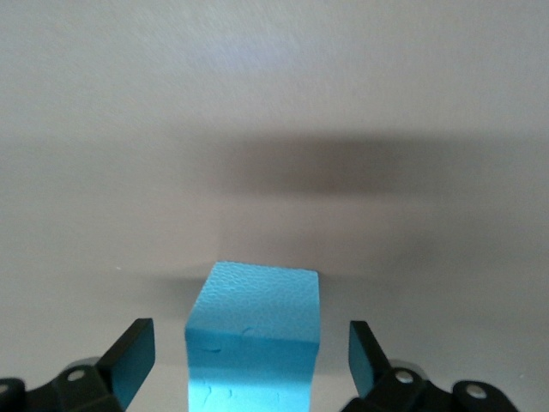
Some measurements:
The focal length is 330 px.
What is the current distance between the fingertips and the blue block in inches? -> 0.7
